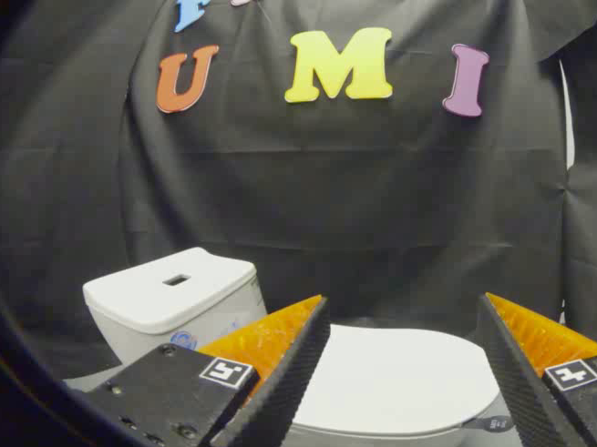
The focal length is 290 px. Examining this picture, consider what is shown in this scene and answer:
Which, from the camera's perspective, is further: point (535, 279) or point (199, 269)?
point (535, 279)

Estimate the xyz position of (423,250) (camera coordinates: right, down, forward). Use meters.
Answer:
(0.450, 0.123, 1.009)

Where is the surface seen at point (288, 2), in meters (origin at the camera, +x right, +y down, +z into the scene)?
(-0.161, -1.002, 0.885)

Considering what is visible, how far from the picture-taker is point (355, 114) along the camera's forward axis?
36.96 inches

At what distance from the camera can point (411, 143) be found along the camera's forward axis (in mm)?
911

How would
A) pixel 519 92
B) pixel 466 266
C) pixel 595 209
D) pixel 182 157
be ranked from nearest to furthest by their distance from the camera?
pixel 595 209, pixel 519 92, pixel 466 266, pixel 182 157

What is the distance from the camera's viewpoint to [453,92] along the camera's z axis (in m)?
0.806

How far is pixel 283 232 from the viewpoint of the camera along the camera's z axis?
113.5cm

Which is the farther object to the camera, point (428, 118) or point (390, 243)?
point (390, 243)

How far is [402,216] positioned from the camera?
99.5 cm

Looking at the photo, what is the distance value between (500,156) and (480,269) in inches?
19.61

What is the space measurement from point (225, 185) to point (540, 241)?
120.9cm

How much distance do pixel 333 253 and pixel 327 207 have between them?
7.98 inches

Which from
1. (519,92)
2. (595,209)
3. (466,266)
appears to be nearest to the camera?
(595,209)

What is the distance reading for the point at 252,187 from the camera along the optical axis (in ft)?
3.678

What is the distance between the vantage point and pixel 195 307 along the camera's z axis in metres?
0.449

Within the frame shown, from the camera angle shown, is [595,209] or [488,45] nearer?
[595,209]

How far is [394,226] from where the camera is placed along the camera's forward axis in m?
1.013

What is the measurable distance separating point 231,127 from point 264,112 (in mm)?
156

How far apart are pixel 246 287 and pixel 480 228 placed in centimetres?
83.1

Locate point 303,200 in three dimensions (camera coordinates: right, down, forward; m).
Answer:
(0.016, -0.094, 1.078)

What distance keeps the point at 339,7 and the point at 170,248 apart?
4.534 ft

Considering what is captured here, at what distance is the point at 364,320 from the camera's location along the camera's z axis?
1151 mm
